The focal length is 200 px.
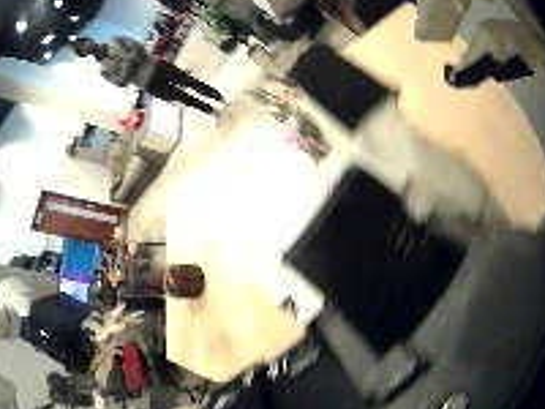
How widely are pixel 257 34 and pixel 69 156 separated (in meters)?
4.344

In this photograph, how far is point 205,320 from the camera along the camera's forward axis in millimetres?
599

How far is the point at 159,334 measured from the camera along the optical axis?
1975 mm

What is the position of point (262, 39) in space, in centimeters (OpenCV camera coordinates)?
(2.0, -164.8, 174.5)

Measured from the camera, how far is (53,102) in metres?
1.836

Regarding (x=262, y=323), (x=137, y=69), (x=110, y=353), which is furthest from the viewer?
(x=137, y=69)

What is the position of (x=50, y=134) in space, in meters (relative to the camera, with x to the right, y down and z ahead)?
(-4.529, -1.481, 2.475)

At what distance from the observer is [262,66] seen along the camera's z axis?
1.775 metres

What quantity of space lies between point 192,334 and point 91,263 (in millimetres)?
1586

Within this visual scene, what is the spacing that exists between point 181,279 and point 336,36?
6.180 feet

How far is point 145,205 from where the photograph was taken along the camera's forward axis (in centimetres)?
318.5

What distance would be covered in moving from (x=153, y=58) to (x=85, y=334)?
2011 millimetres

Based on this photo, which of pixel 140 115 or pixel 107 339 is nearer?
pixel 107 339

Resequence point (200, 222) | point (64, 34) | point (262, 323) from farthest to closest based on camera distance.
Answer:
point (64, 34) > point (200, 222) > point (262, 323)

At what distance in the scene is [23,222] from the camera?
1.839 m

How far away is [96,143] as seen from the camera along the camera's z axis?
316.5 centimetres

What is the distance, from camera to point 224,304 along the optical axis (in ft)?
1.868

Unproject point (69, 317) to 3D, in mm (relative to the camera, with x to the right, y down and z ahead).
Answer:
(-315, 205, 204)

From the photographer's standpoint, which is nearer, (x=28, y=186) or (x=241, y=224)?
(x=241, y=224)

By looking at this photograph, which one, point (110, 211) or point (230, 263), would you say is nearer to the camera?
point (230, 263)

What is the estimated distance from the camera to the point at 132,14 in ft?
11.914

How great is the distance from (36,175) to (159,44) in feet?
14.028

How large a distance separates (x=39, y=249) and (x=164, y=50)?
17.741 ft
